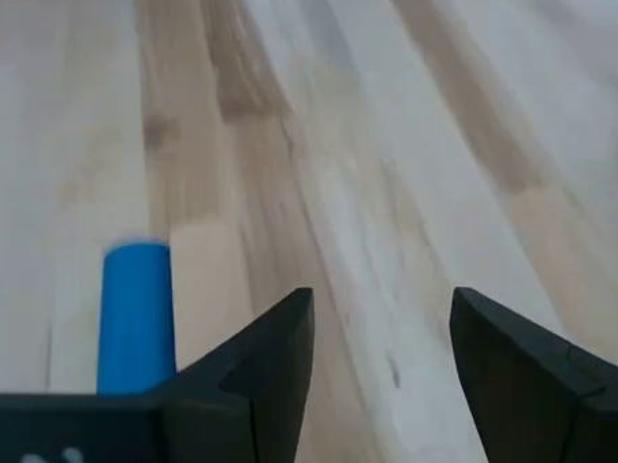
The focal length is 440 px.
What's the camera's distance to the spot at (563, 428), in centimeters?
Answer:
5.8 centimeters
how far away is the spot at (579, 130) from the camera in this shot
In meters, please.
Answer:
0.250 meters
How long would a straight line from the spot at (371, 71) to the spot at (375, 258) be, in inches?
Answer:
5.2 inches
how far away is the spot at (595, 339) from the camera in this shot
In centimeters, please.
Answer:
18.8 centimeters
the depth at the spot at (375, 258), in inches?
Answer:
8.3 inches
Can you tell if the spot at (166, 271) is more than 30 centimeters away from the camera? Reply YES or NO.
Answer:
NO
